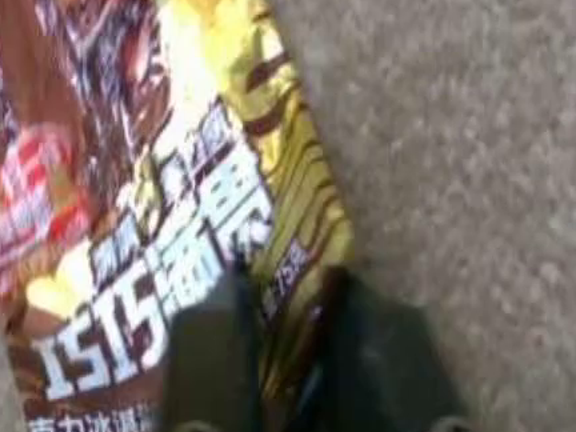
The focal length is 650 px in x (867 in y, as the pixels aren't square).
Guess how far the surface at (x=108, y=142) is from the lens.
12.9 centimeters

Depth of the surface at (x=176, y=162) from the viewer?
12.6 centimeters

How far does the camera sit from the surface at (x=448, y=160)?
12.7 centimeters

